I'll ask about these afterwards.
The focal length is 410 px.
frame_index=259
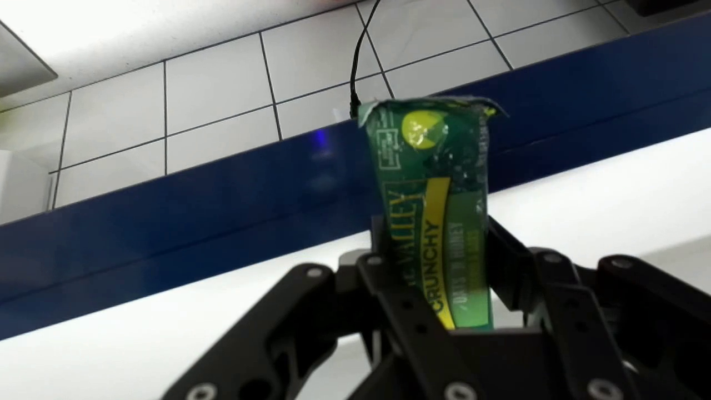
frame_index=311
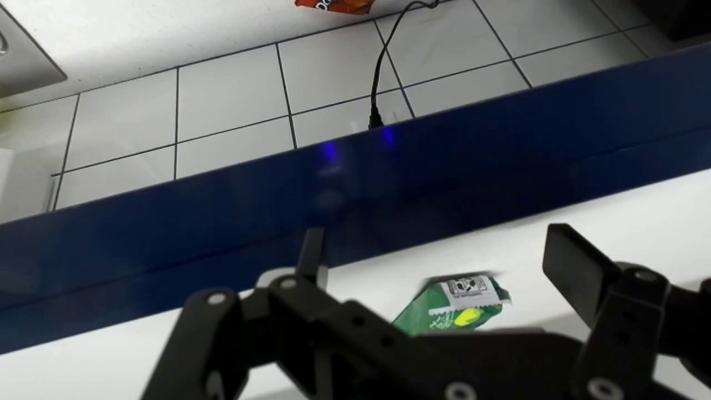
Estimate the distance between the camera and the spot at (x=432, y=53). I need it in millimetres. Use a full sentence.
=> Seen from the camera, the spot at (x=432, y=53) lies at a depth of 748 millimeters.
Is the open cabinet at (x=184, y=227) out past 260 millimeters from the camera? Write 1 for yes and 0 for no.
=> 0
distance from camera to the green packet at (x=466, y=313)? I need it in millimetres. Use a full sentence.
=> Relative to the camera, the green packet at (x=466, y=313) sits at a depth of 217 millimeters.
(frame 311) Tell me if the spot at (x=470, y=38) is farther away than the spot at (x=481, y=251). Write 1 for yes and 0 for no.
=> 1
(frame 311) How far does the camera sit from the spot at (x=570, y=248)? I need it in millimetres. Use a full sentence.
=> The spot at (x=570, y=248) has a depth from the camera of 137 millimeters.
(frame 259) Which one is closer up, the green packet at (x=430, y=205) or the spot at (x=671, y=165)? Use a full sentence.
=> Looking at the green packet at (x=430, y=205) and the spot at (x=671, y=165), the camera sits closer to the green packet at (x=430, y=205).
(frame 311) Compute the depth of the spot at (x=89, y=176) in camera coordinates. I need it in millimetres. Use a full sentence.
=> Measured from the camera, the spot at (x=89, y=176) is 688 millimeters away.
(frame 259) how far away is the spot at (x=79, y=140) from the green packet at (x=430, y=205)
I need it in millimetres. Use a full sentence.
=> The estimated distance from the spot at (x=79, y=140) to the green packet at (x=430, y=205) is 834 millimeters.
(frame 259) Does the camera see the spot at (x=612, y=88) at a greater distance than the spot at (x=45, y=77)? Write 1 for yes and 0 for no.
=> 0
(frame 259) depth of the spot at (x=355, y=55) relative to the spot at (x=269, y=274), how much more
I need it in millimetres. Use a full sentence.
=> The spot at (x=355, y=55) is farther from the camera than the spot at (x=269, y=274) by 533 millimeters.
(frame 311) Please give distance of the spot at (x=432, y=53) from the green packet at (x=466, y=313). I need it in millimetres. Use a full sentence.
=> distance from the spot at (x=432, y=53) to the green packet at (x=466, y=313) is roughly 628 millimeters
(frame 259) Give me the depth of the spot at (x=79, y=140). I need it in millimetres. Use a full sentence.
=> The spot at (x=79, y=140) has a depth from the camera of 758 millimeters.
